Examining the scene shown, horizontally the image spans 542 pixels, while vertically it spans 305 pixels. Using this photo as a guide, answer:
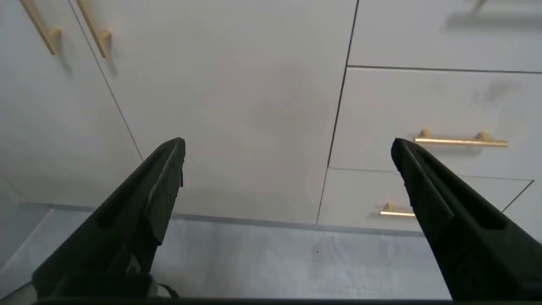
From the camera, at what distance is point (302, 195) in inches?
25.50

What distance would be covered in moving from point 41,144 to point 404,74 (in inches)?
27.89

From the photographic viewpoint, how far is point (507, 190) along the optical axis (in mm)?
577

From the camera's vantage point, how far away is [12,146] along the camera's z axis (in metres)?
0.587

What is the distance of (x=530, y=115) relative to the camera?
0.438 m

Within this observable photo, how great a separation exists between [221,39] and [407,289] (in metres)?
0.727

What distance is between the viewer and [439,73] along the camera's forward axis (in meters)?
0.397

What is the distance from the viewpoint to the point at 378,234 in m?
0.771

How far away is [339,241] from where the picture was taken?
0.767 metres

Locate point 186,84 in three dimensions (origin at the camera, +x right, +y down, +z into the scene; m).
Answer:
(-0.134, -0.109, 0.443)

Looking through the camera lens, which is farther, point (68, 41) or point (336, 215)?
point (336, 215)

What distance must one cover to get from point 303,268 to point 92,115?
60.5 cm

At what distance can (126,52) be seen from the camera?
407mm

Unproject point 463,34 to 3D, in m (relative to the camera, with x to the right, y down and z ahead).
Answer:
(0.255, -0.154, 0.356)

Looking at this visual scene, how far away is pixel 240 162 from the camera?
575 millimetres

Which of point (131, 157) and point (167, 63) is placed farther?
point (131, 157)

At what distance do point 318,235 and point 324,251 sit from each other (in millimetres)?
45

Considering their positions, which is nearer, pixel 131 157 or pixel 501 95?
pixel 501 95

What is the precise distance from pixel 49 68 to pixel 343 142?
20.01 inches

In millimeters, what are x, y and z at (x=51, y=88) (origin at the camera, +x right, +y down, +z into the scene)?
(-373, -108, 464)

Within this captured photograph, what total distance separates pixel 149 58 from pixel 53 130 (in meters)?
0.294
